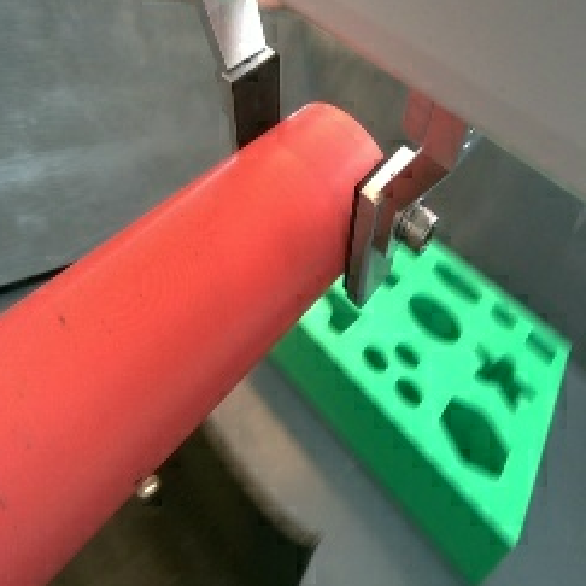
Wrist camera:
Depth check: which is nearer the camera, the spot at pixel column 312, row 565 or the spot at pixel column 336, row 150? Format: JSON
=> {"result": "spot at pixel column 336, row 150"}
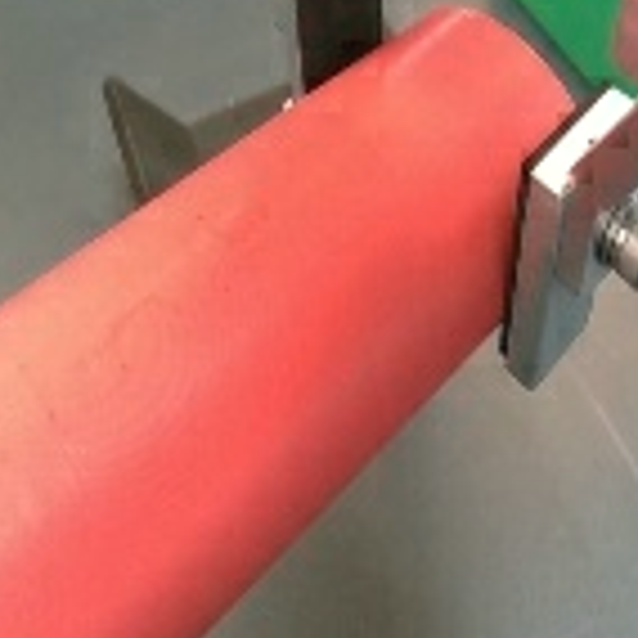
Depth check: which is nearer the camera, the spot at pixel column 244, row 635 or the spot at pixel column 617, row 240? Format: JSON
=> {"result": "spot at pixel column 617, row 240"}
